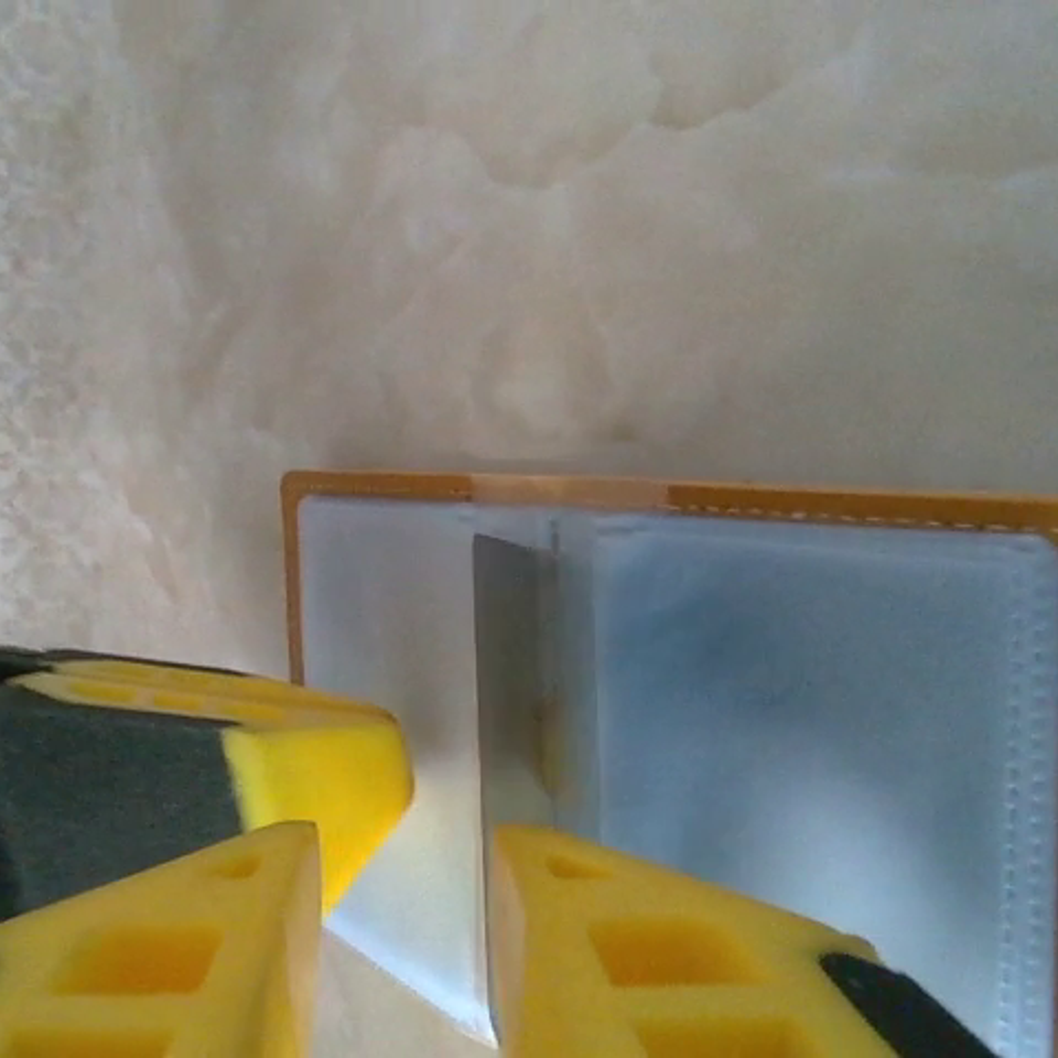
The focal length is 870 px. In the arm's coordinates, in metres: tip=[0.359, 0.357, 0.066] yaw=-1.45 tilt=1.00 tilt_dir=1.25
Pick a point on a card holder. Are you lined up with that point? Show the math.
Card holder: pixel (810, 717)
Going straight down, the gripper lands at: (668, 778)
Offset right in the picture ≈ 0.019 m
Offset up in the picture ≈ 0.014 m
Picture right, in the arm's axes = (cos(yaw), sin(yaw)) = (cos(-1.45), sin(-1.45)) = (0.121, -0.993)
Picture up, in the arm's axes = (-sin(yaw), cos(yaw)) = (0.993, 0.121)
Move = offset right · picture right + offset up · picture up = 0.019 · (0.121, -0.993) + 0.014 · (0.993, 0.121) = (0.016, -0.017) m
Target = tip + move = (0.359, 0.357) + (0.016, -0.017) = (0.375, 0.340) m
Distance to move = √(0.016² + (-0.017)²) = 0.023 m
Lined up (within 0.02 m)? 0.023 ≥ 0.02, so no
